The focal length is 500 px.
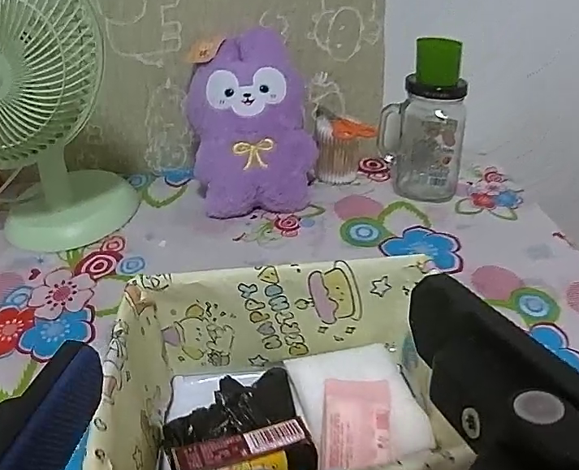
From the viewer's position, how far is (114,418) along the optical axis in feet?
0.725

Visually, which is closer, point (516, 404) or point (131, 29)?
point (516, 404)

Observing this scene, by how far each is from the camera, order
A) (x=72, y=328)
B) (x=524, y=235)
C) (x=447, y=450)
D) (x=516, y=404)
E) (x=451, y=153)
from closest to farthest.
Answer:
(x=516, y=404) < (x=447, y=450) < (x=72, y=328) < (x=524, y=235) < (x=451, y=153)

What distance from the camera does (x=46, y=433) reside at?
84 mm

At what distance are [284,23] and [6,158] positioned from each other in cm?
36.3

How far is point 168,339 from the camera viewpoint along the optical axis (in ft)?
1.060

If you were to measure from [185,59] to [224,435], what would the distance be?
0.474 m

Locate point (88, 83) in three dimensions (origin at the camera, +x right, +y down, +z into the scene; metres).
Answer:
(-0.184, -0.135, 0.414)

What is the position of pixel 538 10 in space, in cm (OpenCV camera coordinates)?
(35.3, -31.3, 59.3)

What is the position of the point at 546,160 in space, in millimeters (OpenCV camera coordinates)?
(411, -115, 721)

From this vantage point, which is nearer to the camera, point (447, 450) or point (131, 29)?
point (447, 450)

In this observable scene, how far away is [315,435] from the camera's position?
271mm

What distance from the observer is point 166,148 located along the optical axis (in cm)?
65.0

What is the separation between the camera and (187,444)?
0.267 metres

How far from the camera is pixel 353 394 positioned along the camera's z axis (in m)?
0.285

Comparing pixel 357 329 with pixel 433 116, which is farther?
pixel 433 116

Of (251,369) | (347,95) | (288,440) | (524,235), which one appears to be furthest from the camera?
(347,95)

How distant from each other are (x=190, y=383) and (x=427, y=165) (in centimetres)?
35.6

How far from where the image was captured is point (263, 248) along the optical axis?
50.0cm

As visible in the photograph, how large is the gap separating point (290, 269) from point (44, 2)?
0.984 ft

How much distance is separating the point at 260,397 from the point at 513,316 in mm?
236

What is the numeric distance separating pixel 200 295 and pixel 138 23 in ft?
1.350

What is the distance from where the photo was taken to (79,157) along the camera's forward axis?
641 mm
